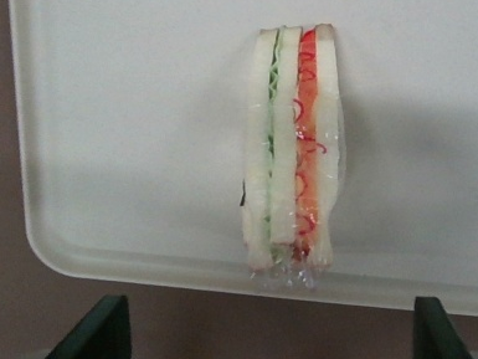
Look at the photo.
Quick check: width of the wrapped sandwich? The true width of the wrapped sandwich is 5.2 cm.
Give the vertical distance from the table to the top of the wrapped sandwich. The top of the wrapped sandwich is 7.1 cm above the table.
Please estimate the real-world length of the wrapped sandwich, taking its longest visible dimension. The longest side of the wrapped sandwich is approximately 14.5 cm.
